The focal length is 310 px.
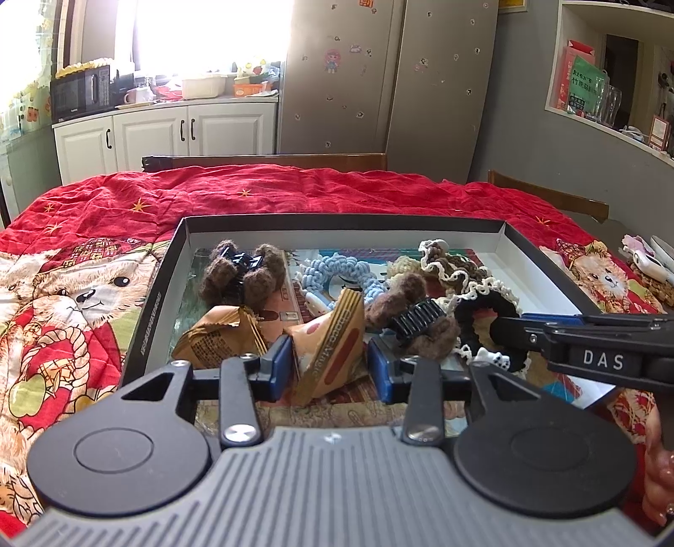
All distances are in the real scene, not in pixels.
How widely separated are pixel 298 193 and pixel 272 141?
1.269m

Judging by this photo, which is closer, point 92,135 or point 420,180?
point 420,180

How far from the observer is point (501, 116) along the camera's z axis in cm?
118.9

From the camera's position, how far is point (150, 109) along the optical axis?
49.29 inches

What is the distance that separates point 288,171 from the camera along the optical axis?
0.418 metres

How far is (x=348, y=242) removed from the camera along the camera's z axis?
0.272 metres

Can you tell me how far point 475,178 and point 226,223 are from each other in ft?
4.903

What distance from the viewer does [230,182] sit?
392mm

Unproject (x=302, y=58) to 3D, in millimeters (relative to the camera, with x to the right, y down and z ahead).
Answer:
(-121, -797, 999)

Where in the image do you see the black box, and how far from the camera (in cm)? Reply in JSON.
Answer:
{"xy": [145, 328], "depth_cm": 14.4}

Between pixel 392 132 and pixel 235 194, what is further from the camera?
pixel 392 132

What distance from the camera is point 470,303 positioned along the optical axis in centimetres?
19.7

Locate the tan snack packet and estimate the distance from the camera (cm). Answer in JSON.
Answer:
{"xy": [332, 341], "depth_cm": 13.9}

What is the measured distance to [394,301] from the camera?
0.174 m

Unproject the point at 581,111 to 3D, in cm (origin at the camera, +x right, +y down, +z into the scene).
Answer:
(90.7, -57.2, 76.5)

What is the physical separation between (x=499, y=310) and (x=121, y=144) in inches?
71.47

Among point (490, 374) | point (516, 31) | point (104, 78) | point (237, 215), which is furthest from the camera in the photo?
point (104, 78)

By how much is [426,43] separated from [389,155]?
53.7cm

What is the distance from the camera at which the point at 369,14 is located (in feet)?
3.020
